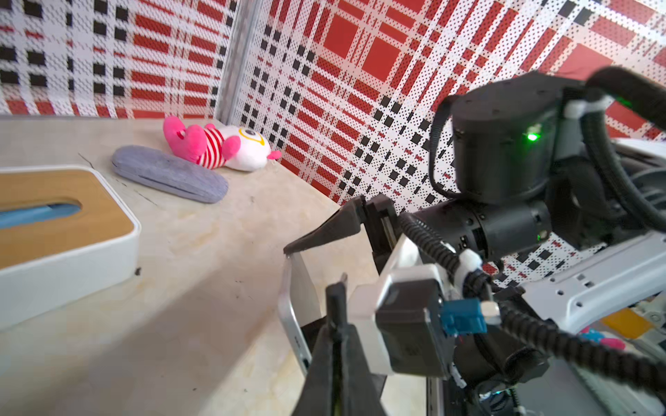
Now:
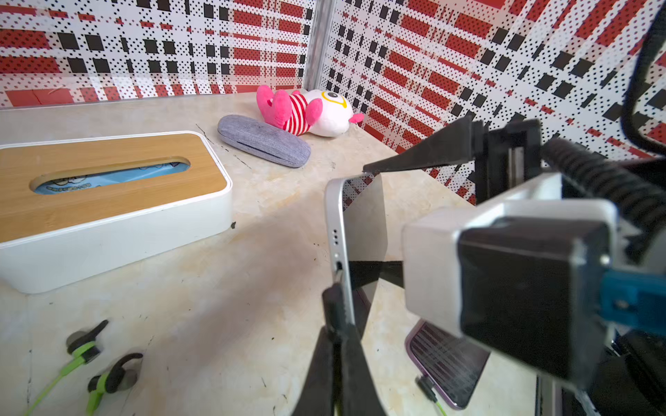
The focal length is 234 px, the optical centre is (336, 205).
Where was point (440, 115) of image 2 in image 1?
[347, 155]
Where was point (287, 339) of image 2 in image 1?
[211, 388]
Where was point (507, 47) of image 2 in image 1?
[390, 110]
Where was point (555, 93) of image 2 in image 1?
[422, 146]
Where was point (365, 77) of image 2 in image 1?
[281, 116]
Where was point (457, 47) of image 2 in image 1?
[356, 104]
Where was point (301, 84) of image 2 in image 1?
[213, 114]
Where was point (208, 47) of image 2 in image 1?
[96, 65]
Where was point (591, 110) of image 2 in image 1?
[444, 160]
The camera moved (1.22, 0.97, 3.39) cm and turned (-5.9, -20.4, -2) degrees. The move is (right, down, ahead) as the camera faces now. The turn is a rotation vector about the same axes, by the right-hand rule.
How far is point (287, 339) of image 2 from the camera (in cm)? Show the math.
Match in image 1: (211, 388)
Lens distortion: small, but non-square pixels can throw off triangulation
Estimated depth ≈ 22.6 cm
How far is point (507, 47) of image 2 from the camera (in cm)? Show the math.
Match in image 1: (390, 110)
Lens distortion: small, but non-square pixels can throw off triangulation
Estimated depth ≈ 43.9 cm
